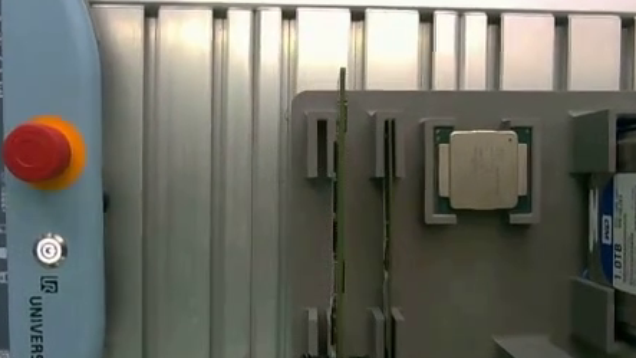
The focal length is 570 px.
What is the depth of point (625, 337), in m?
0.288
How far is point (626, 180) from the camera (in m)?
0.281
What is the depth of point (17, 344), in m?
0.294
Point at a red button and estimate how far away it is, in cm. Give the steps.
Position in the image: (35, 150)
Endpoints: (37, 124), (37, 181)
Size in pixels = 181 - 124 = 57 px
Physical size ≈ 2.7 cm
Distance from the camera = focal length × physical size / size in pixels = 570 × 2.7 / 57 = 27.0 cm
